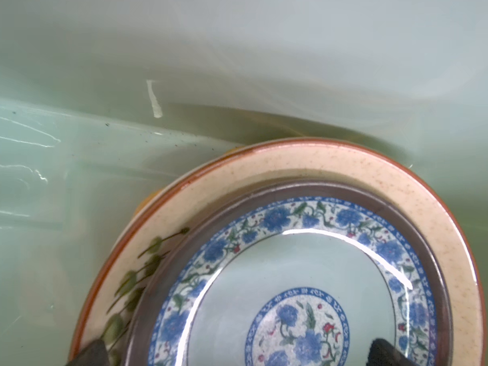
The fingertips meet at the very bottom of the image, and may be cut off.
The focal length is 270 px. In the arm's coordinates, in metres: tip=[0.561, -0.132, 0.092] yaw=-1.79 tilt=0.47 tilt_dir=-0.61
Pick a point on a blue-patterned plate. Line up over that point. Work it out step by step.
Blue-patterned plate: pixel (305, 274)
Spot straight below the gripper: (226, 320)
Offset right in the image ~ 0.037 m
Offset up in the image ~ 0.017 m
Image right, in the arm's axes = (cos(yaw), sin(yaw)) = (cos(-1.79), sin(-1.79)) = (-0.217, -0.976)
Image up, in the arm's axes = (-sin(yaw), cos(yaw)) = (0.976, -0.217)
Move = offset right * image right + offset up * image up = 0.037 * (-0.217, -0.976) + 0.017 * (0.976, -0.217) = (0.009, -0.040) m
New position = tip + move = (0.561, -0.132) + (0.009, -0.040) = (0.570, -0.172) m
Distance to move = sqrt(0.009**2 + (-0.040)**2) = 0.041 m
Lined up already (within 0.02 m)? 0.041 >= 0.02, so no
